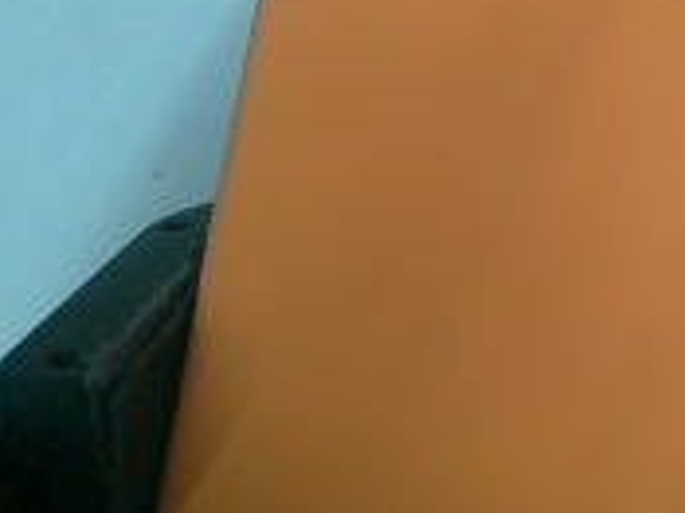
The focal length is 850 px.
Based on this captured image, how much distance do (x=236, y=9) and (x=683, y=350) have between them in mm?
154

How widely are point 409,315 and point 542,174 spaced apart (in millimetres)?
16

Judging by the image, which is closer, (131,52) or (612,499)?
(612,499)

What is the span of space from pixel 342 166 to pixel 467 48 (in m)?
0.015

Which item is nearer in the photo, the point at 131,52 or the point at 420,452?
the point at 420,452

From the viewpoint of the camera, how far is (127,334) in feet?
0.226

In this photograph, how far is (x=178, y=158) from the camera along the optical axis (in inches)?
7.25

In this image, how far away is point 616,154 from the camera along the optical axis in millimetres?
67

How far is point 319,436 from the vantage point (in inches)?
2.60

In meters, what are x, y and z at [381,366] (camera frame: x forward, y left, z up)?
(0.066, -0.003, -0.008)

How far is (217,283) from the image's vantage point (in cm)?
7.2

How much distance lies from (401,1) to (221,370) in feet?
0.116

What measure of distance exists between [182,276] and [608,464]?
0.124ft

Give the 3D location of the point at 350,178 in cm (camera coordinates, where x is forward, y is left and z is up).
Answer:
(7.2, -0.1, 0.7)

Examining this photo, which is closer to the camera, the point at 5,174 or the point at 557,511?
the point at 557,511

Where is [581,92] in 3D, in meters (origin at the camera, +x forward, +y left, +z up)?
(0.069, -0.020, 0.014)

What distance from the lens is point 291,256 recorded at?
0.071 m

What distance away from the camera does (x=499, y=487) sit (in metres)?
0.061

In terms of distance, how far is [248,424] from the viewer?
0.068 metres

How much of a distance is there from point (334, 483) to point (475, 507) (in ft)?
0.034

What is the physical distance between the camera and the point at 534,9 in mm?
73
